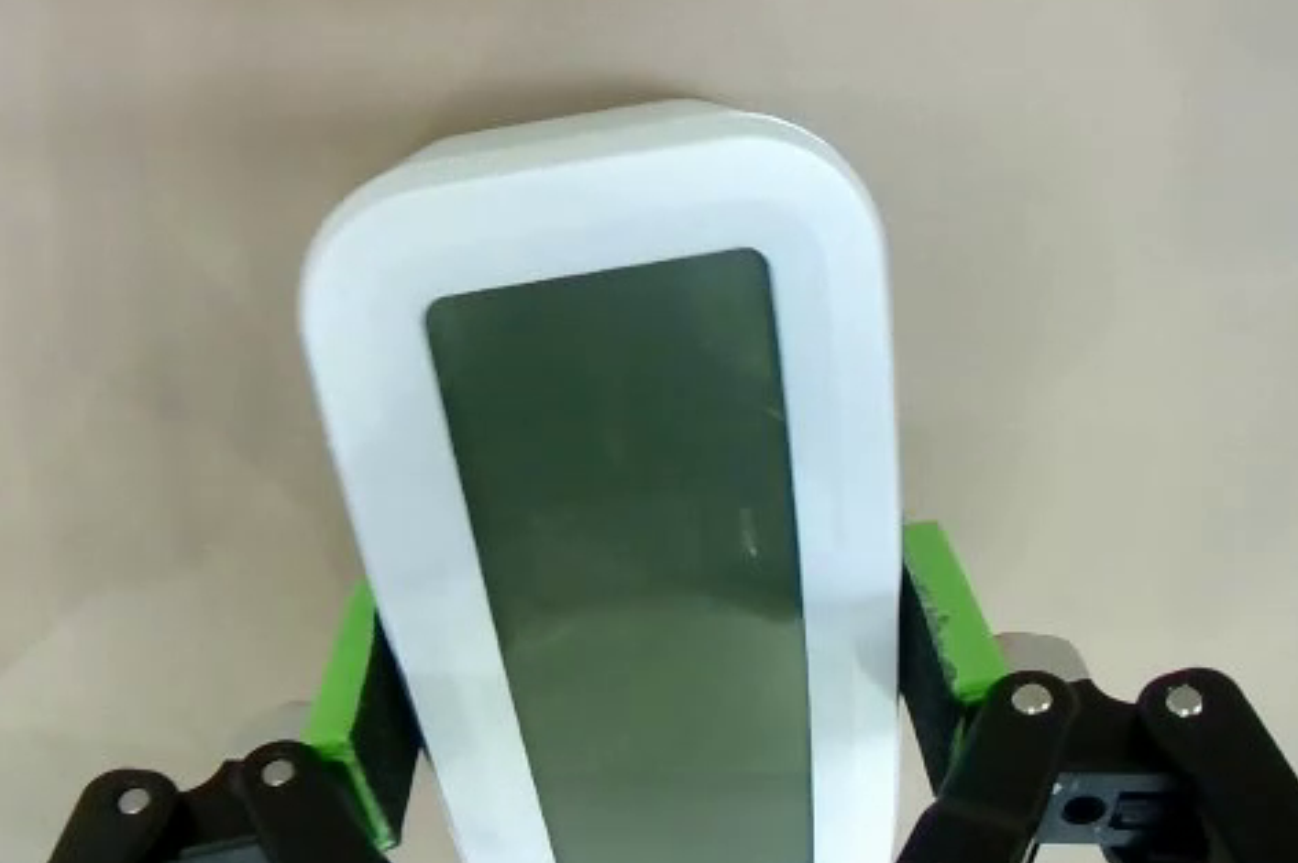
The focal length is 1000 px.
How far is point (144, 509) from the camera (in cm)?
16.7
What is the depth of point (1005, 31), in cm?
15.2
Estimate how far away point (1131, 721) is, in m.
0.09
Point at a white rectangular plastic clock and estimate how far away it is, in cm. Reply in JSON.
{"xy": [600, 331], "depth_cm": 10.8}
